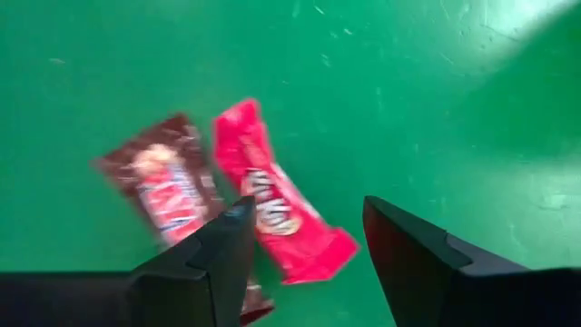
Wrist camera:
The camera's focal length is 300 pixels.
end effector tip to the red bar at (277, 204) distance ... 2.4 centimetres
the brown bar at (172, 200) offset left or right ... Left 5.9 centimetres
